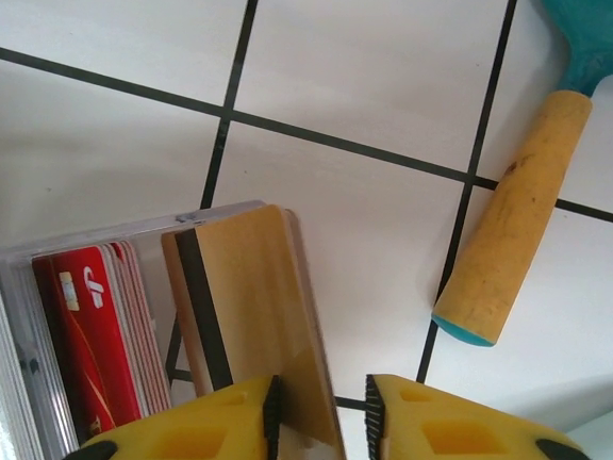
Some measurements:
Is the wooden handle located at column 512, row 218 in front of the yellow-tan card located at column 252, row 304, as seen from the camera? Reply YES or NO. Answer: NO.
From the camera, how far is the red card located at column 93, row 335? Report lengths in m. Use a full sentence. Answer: The camera is separated from the red card located at column 93, row 335 by 0.104 m.
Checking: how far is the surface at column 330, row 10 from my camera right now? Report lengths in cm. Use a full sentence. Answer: Relative to the camera, the surface at column 330, row 10 sits at a depth of 16.1 cm.
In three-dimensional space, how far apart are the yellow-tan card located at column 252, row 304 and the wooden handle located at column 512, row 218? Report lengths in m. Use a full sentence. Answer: The distance separating the yellow-tan card located at column 252, row 304 and the wooden handle located at column 512, row 218 is roughly 0.108 m.
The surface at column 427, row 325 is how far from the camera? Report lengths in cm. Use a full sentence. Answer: The depth of the surface at column 427, row 325 is 17.1 cm.
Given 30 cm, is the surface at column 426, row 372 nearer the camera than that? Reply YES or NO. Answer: YES.
